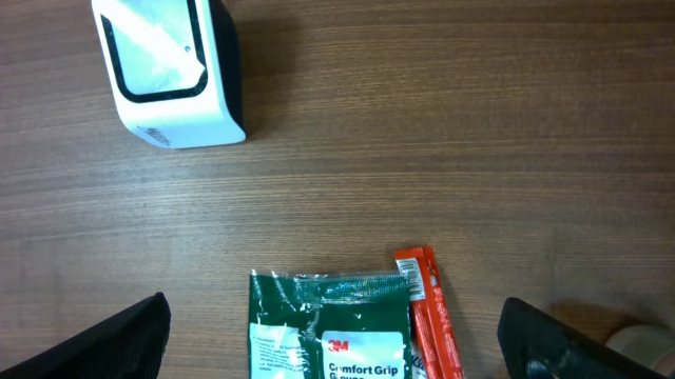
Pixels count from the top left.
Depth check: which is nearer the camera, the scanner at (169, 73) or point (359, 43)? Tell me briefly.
Closer: the scanner at (169, 73)
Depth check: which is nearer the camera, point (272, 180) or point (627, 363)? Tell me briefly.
Closer: point (627, 363)
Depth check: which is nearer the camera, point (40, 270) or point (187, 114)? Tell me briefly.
Closer: point (187, 114)
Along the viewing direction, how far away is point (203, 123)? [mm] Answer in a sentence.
That's 262 mm.
